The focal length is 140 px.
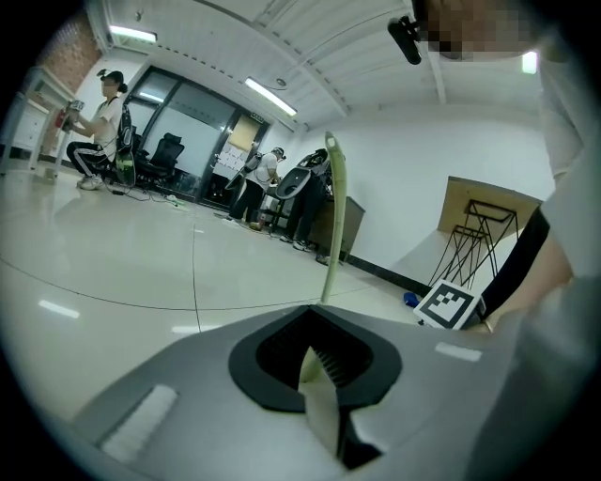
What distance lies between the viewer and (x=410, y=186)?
4.651ft

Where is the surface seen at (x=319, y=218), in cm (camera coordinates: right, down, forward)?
(19.2, -24.7, 170.6)

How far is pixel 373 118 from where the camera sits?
1.890 m

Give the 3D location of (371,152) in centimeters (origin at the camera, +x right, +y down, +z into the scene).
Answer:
(102.5, -131.1, 184.6)

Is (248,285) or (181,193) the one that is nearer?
(248,285)

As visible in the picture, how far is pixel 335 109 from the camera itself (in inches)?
91.06

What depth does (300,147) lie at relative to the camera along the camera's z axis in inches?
124.20

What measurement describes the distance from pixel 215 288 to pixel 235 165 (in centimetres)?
345.1

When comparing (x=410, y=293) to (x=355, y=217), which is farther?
(x=355, y=217)

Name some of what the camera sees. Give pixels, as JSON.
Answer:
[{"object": "brush handle", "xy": [336, 215]}]

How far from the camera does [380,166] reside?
5.643 ft

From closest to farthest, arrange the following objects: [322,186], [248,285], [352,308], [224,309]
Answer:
[224,309]
[248,285]
[352,308]
[322,186]

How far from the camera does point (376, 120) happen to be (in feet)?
6.065

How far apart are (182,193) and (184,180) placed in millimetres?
291

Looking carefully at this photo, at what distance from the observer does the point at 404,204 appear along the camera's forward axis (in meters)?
1.449

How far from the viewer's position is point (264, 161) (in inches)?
80.85

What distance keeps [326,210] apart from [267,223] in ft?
6.232

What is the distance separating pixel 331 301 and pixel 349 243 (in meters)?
1.300
